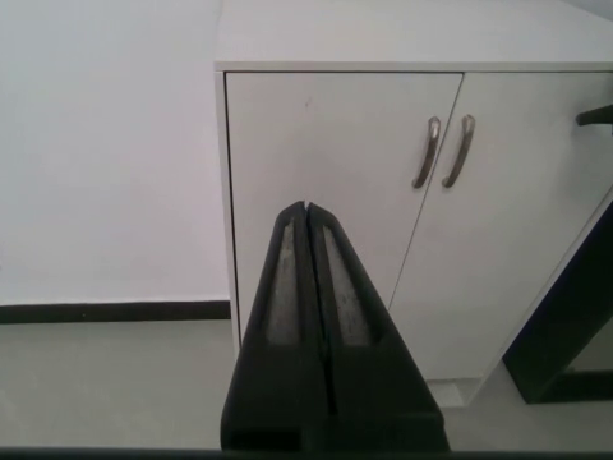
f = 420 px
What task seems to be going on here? It isn't clear from one photo, but the closed gripper is facing a piece of furniture and may be about to open it.
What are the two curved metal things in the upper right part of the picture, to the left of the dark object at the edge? They are a pair of handles.
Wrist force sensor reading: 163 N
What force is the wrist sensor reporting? The wrist sensor is reporting a force of 163 N.
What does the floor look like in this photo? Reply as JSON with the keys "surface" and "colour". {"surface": "smooth floor", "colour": "grey"}
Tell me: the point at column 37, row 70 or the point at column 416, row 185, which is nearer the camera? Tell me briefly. Going with the point at column 416, row 185.
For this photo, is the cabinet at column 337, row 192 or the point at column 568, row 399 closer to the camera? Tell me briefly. That's the cabinet at column 337, row 192.
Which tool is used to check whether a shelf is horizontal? A spirit level
